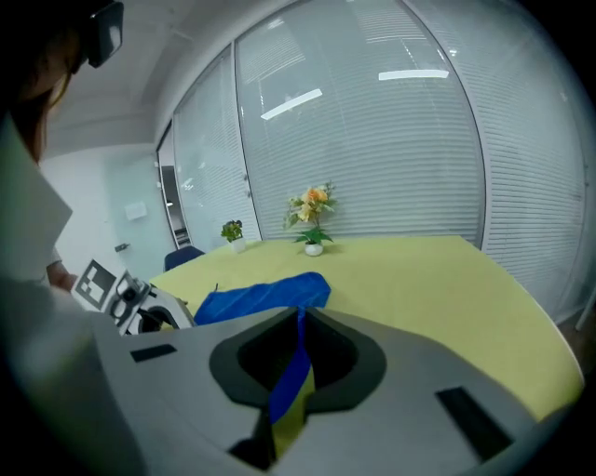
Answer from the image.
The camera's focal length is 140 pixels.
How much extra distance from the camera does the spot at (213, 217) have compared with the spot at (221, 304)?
74.9 centimeters
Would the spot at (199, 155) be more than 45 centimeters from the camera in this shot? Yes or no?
yes
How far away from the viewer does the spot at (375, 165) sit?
45.1 centimeters
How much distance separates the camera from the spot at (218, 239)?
105.3 centimeters
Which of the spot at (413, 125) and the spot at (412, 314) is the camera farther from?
the spot at (413, 125)
